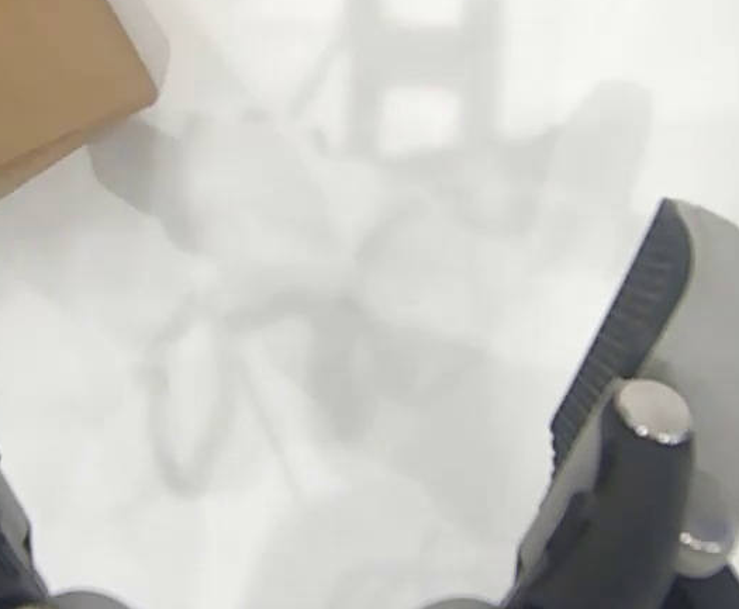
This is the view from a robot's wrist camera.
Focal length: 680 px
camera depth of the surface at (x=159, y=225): 6.5 in
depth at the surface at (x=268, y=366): 7.1 in
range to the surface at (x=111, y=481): 8.3 in
